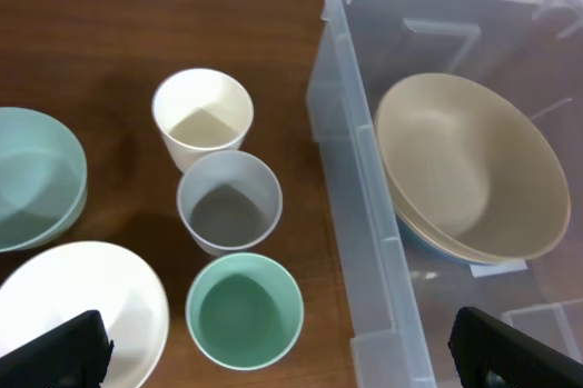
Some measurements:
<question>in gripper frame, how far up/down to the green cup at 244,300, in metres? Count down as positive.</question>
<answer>0.146</answer>
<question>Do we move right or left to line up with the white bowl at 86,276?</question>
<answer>left</answer>
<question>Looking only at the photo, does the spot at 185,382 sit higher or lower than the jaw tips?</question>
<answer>Lower</answer>
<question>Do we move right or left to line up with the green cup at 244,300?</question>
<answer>left</answer>
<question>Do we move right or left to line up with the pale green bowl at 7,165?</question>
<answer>left</answer>
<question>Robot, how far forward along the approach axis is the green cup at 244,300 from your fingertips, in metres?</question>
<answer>0.176</answer>
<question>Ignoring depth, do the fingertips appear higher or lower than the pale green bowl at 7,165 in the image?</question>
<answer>Lower</answer>
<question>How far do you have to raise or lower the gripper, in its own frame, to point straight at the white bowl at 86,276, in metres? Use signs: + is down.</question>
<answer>0.107</answer>
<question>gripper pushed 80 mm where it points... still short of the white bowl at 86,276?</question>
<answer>Yes</answer>
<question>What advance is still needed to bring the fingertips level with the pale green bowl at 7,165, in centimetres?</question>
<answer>22.6</answer>
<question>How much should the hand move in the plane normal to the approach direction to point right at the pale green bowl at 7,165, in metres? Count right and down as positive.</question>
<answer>[-0.245, 0.038]</answer>
